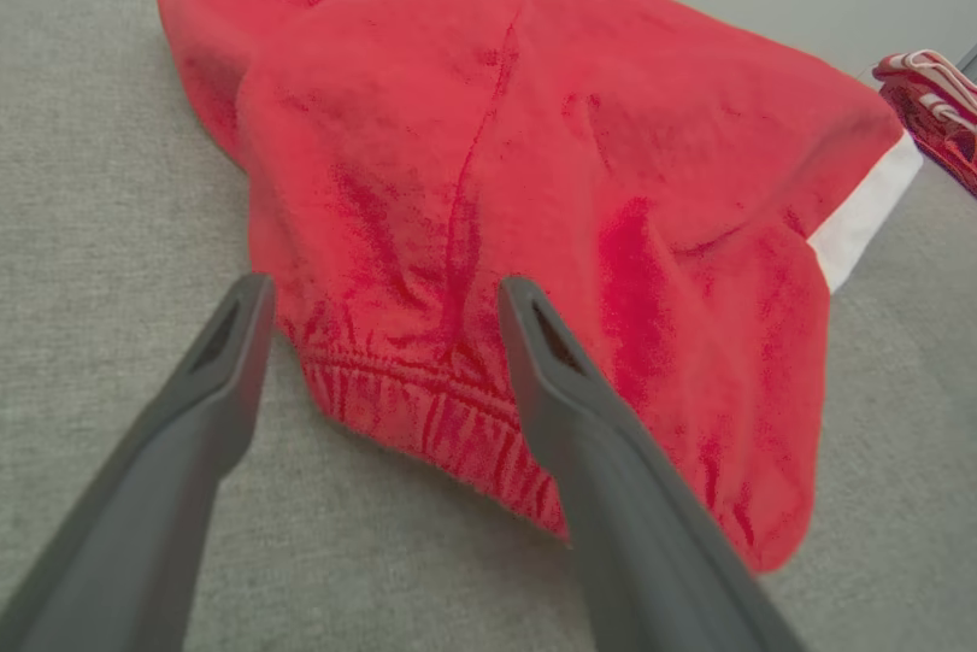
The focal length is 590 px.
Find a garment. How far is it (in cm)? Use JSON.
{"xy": [483, 129], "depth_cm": 15.4}
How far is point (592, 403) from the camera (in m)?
0.076
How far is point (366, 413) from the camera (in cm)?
13.6
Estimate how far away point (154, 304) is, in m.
0.152
